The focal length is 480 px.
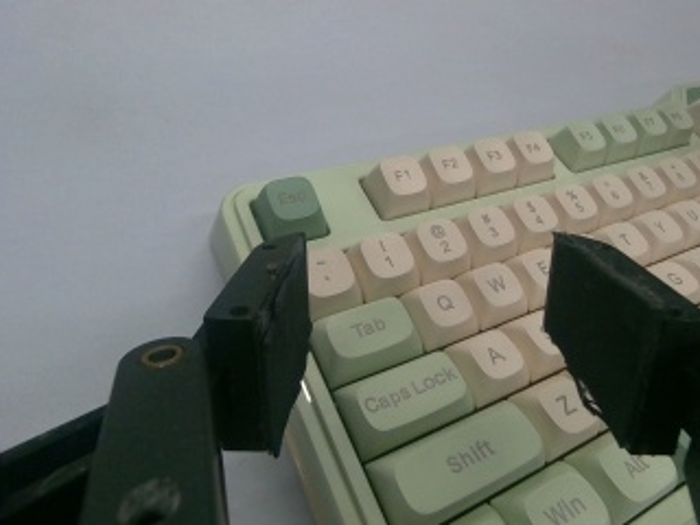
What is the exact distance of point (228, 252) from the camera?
0.152 metres

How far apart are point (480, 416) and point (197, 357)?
0.075m

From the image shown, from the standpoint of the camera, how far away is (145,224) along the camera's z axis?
0.591 feet

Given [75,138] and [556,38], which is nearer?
[75,138]

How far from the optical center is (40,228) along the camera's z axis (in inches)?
6.82

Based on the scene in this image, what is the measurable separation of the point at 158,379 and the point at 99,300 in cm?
11.0

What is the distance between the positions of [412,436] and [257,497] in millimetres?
46

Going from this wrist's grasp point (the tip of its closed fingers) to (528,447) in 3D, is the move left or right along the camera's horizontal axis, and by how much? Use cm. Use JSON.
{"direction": "right", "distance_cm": 2.4}

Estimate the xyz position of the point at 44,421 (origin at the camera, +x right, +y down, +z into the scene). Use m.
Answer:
(-0.082, 0.043, 0.133)

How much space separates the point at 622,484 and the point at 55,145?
0.753 ft

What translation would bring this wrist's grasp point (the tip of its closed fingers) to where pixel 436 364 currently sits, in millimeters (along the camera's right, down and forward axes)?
(5, 24, 9)

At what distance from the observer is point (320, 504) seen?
11.4 centimetres

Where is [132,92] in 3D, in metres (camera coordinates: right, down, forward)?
(-0.102, -0.080, 0.230)

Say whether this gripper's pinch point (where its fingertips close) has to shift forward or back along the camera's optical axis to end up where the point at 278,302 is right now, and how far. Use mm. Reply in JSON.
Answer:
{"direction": "back", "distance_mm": 34}

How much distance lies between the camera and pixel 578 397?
0.118 metres

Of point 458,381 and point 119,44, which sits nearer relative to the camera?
point 458,381

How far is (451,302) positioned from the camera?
131 millimetres

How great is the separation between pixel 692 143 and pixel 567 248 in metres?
0.170

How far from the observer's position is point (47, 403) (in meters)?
0.135

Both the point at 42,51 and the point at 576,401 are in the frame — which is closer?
the point at 576,401

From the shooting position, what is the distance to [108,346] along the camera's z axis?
0.148 meters

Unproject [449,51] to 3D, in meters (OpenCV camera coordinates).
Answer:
(0.064, -0.134, 0.297)

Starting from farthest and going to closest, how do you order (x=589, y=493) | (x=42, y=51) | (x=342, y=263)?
1. (x=42, y=51)
2. (x=342, y=263)
3. (x=589, y=493)

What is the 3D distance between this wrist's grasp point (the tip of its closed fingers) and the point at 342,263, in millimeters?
28

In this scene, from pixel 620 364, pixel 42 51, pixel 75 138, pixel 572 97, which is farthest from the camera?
pixel 572 97

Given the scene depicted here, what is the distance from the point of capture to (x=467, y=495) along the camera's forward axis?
10.0 cm

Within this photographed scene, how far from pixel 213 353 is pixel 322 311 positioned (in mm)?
58
